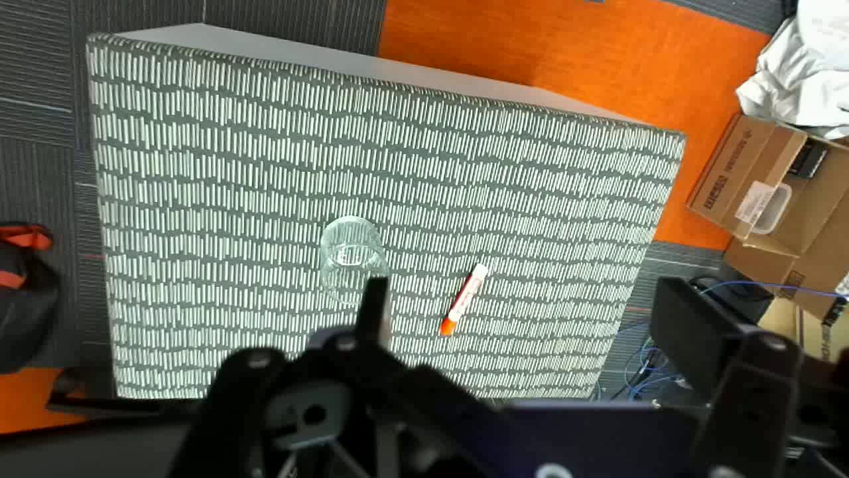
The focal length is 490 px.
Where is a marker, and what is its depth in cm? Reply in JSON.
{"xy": [465, 297], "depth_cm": 70.1}
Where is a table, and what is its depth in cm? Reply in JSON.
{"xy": [425, 198], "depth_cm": 64.0}
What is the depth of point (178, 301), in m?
0.638
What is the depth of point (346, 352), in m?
0.112
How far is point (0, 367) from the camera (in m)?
1.114
